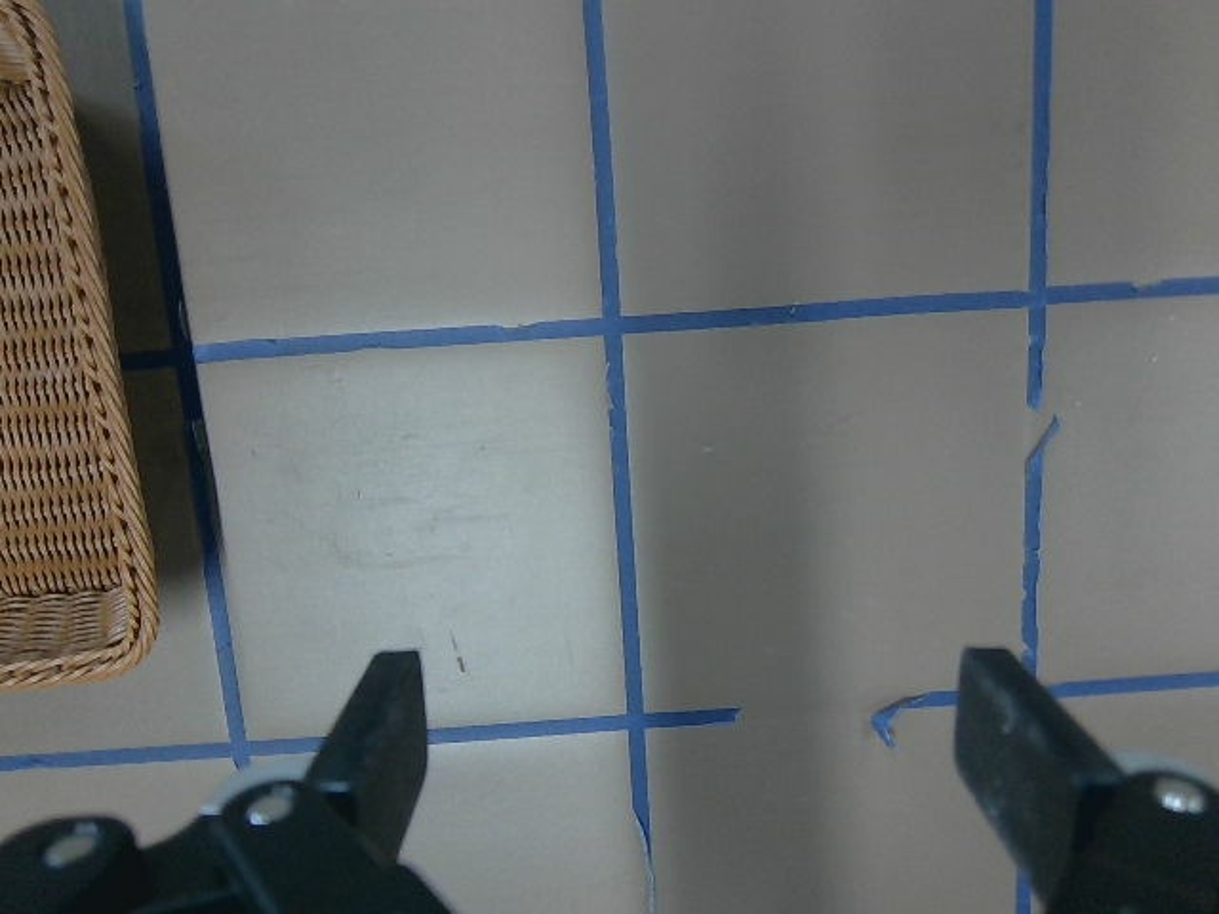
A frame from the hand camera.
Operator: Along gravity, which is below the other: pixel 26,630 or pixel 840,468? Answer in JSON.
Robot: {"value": "pixel 840,468"}
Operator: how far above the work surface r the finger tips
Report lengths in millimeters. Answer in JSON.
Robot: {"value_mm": 349}
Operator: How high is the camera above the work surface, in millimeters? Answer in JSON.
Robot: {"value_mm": 498}
